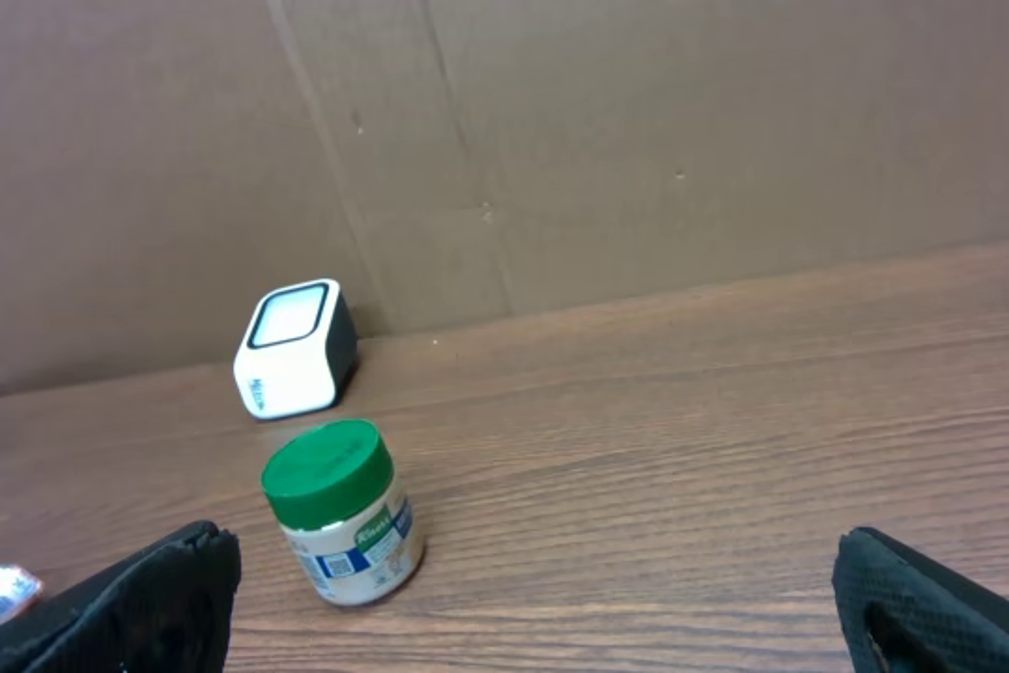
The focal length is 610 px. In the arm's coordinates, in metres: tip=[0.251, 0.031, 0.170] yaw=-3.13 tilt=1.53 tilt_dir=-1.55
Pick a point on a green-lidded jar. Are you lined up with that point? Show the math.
Green-lidded jar: pixel (331, 485)
Where the gripper would land if lowered straight down: below the picture
Gap right in the picture ≈ -0.136 m
Gap up in the picture ≈ 0.165 m
Picture right, in the arm's axes = (cos(yaw), sin(yaw)) = (cos(-3.13), sin(-3.13)) = (-1.000, -0.012)
Picture up, in the arm's axes = (-sin(yaw), cos(yaw)) = (0.012, -1.000)
Move = gap right * picture right + gap up * picture up = -0.136 * (-1.000, -0.012) + 0.165 * (0.012, -1.000) = (0.138, -0.163) m
Target = tip + move = (0.251, 0.031) + (0.138, -0.163) = (0.389, -0.132) m
Length of the move = sqrt(0.138^2 + (-0.163)^2) = 0.214 m
Lined up (within 0.02 m)? 0.214 >= 0.02, so no
